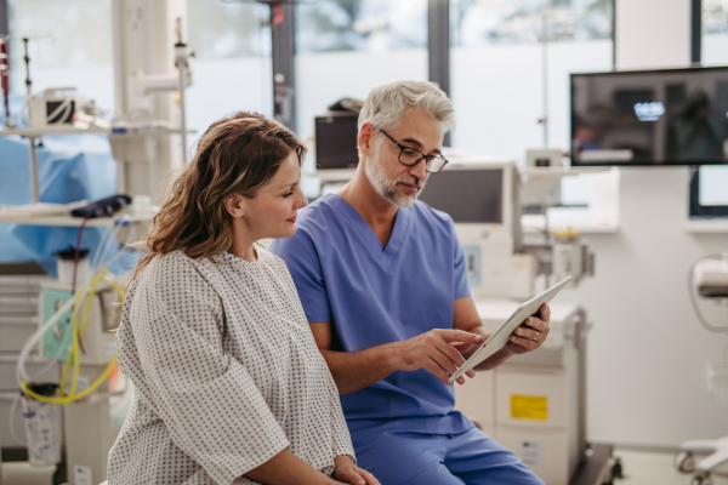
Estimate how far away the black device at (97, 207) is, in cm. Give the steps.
Endpoints: (74, 216), (130, 197)
Physical span ≈ 21.3 cm
Apparent span = sqrt((130 - 74)^2 + (216 - 197)^2) = 59 px
Focal length ≈ 660 px
Depth = focal length * physical span / apparent span = 660 * 21.3 / 59 = 238.3 cm
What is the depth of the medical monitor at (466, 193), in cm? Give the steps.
Endpoints: (418, 197), (501, 199)
Physical span ≈ 31.6 cm
Apparent span = sqrt((501 - 418)^2 + (199 - 197)^2) = 83 px
Depth = focal length * physical span / apparent span = 660 * 31.6 / 83 = 251.3 cm
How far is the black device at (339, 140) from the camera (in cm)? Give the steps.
Endpoints: (336, 113), (336, 168)
Physical span ≈ 21.8 cm
Apparent span = 168 - 113 = 55 px
Depth = focal length * physical span / apparent span = 660 * 21.8 / 55 = 261.6 cm
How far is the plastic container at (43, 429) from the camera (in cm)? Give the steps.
Endpoints: (38, 383), (48, 464)
Physical span ≈ 28.6 cm
Apparent span = sqrt((48 - 38)^2 + (464 - 383)^2) = 82 px
Depth = focal length * physical span / apparent span = 660 * 28.6 / 82 = 230.2 cm
